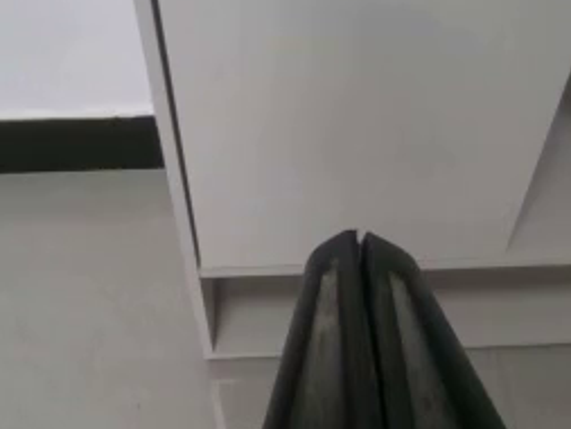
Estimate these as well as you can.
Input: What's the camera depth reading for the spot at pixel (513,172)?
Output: Approximately 0.433 m.
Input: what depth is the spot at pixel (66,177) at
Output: It's roughly 0.680 m from the lens.
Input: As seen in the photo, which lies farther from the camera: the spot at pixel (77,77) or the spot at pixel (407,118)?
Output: The spot at pixel (77,77) is further away.
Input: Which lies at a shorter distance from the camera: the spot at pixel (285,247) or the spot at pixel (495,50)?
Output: The nearer one is the spot at pixel (495,50).
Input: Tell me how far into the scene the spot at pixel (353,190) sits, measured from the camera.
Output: The spot at pixel (353,190) sits about 0.434 m away.
